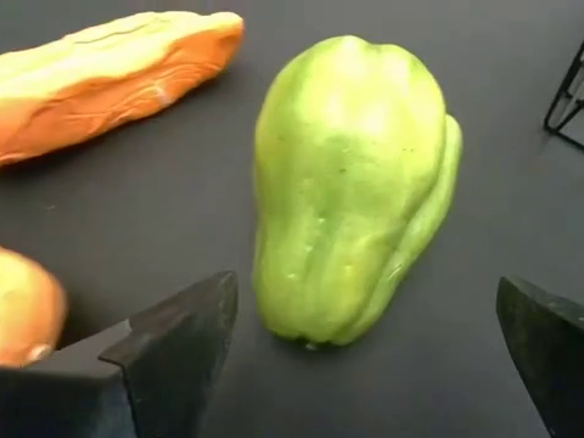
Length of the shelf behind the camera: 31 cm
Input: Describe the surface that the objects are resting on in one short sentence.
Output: The objects are resting on a plain, dark grey surface.
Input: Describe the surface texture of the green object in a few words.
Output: Smooth and shiny, with lengthwise grooves
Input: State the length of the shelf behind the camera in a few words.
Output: 31 cm
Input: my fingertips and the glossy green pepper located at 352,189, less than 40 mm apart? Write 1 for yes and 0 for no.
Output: 1
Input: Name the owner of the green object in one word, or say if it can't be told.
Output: Unknown
